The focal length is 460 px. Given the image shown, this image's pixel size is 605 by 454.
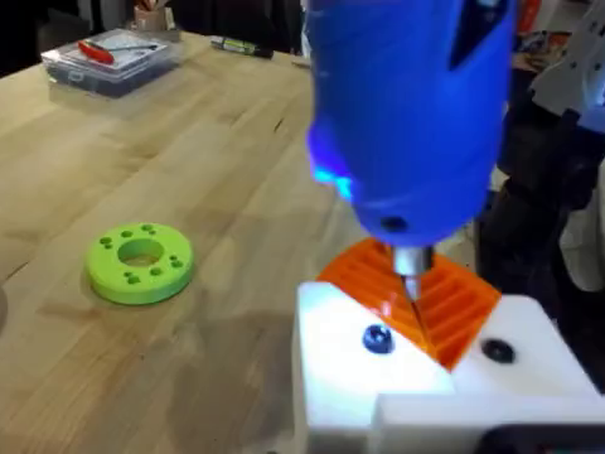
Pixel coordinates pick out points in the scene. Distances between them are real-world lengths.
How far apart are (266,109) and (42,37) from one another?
79.76 inches

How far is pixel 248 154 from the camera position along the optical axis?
23.13 inches

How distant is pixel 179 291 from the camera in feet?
1.241

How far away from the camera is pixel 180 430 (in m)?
0.284

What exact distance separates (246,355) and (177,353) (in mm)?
51

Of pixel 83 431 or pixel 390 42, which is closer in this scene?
pixel 390 42

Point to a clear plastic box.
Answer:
[110,62]

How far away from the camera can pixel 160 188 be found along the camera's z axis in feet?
1.627

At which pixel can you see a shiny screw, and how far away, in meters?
(377, 339), 0.127 meters

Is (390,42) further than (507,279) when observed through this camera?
No

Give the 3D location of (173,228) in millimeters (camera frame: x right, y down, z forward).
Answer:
(-118, 2, 413)

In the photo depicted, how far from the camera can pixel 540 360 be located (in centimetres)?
12.3

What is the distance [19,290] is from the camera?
1.159 ft

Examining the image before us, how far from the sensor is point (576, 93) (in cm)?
36.8

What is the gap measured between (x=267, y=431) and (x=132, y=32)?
82.5 cm

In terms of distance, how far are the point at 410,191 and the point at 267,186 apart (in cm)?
43.2

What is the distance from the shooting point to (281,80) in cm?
82.4

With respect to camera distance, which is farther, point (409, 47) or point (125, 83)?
point (125, 83)

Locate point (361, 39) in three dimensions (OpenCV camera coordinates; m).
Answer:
(0.011, -0.037, 0.091)
